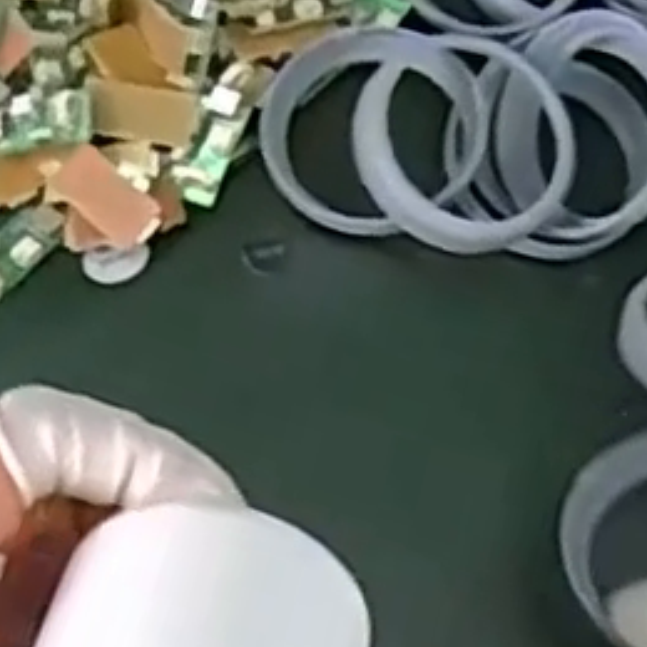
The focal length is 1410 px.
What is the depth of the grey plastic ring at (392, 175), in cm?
37.7
